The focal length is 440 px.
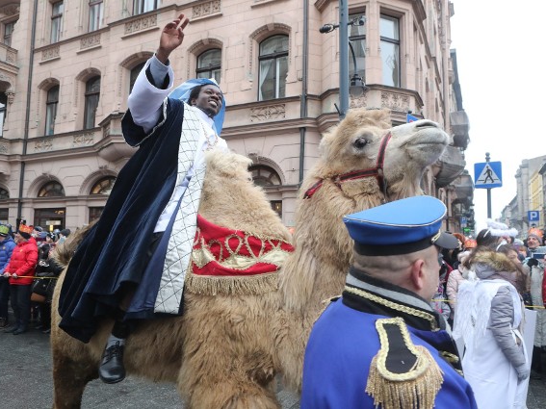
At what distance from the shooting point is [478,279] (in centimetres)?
439

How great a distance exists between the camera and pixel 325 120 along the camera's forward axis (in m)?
13.7

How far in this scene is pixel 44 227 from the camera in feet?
63.2

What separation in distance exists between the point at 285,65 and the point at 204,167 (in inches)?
521

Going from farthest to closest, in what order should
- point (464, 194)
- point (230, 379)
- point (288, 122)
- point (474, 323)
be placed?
point (464, 194), point (288, 122), point (474, 323), point (230, 379)

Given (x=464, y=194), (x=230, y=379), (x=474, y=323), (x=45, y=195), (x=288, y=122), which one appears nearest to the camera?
(x=230, y=379)

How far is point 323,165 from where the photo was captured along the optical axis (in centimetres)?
240

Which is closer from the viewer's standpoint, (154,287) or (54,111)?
(154,287)

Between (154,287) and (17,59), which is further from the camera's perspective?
(17,59)

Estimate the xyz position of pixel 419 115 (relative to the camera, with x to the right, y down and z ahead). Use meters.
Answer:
(4.76, -2.91, 14.16)

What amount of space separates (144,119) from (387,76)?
13328mm

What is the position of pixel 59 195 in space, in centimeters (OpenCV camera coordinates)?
(-925, -38, 1924)

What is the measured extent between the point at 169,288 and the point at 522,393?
138 inches

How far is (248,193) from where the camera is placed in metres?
2.62

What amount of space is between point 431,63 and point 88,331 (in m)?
22.5

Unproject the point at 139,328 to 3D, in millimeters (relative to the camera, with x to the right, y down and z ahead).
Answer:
(-746, 693, 2469)

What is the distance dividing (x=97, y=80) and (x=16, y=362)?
15.3 meters

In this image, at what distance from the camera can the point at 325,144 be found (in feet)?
8.01

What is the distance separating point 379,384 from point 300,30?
1482cm

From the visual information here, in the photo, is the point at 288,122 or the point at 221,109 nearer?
the point at 221,109

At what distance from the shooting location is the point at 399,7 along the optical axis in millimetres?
14538

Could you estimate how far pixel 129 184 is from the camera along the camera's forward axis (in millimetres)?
2764

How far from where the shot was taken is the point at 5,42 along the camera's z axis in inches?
899
